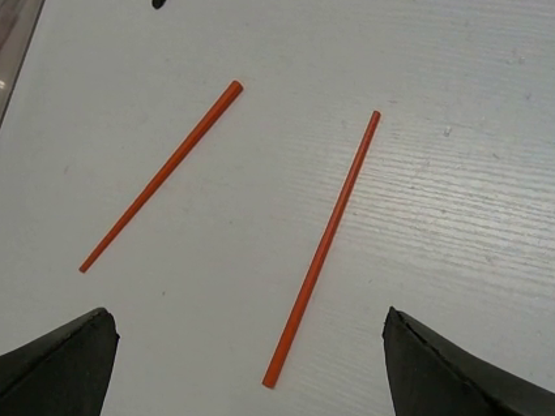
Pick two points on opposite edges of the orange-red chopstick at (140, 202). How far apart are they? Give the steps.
Actual span: about 18.7 cm
Edge pixels: (83, 272), (240, 83)
Apparent span = sqrt((240 - 83)^2 + (272 - 83)^2) = 246 px
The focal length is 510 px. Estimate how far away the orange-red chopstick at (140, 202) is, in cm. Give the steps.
Depth = focal length * actual span / apparent span = 510 * 18.7 / 246 = 38.8 cm
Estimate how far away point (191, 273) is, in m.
0.362
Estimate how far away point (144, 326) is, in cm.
37.2
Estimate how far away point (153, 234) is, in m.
0.379
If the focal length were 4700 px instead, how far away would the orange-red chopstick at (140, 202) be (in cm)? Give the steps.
Depth = focal length * actual span / apparent span = 4700 * 18.7 / 246 = 357.3 cm
